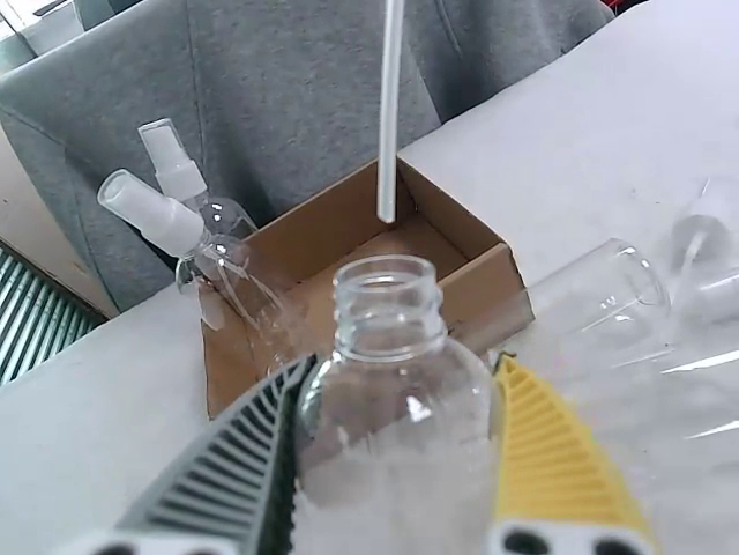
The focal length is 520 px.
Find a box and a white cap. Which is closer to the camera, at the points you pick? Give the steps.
Box: at (335, 230), depth: about 36.4 cm
White cap: at (163, 220), depth: about 23.4 cm
Depths: 23.4 < 36.4
Closer to the camera: white cap
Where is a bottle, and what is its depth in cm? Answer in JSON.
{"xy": [398, 401], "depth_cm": 10.0}
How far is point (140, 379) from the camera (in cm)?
36.1
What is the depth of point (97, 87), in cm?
41.6
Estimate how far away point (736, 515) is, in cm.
16.9
